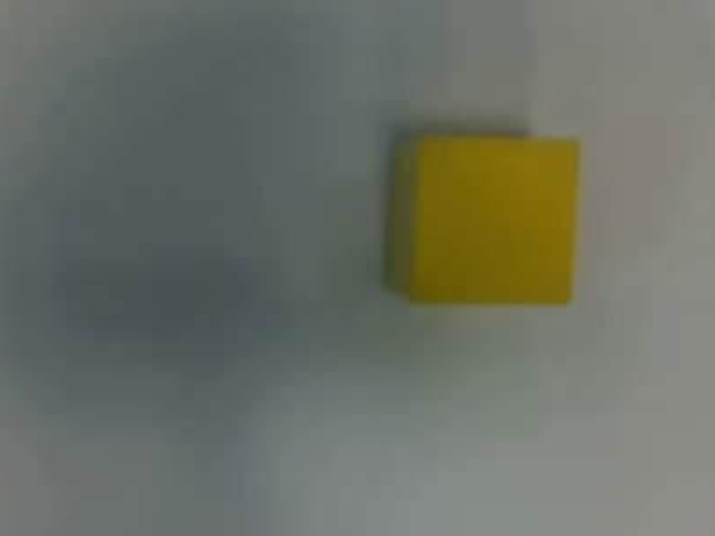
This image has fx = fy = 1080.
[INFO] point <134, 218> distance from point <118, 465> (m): 0.051
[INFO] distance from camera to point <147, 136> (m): 0.224
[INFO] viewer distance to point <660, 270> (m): 0.237
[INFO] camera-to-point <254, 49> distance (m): 0.227
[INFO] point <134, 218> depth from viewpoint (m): 0.224
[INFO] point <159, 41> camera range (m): 0.225
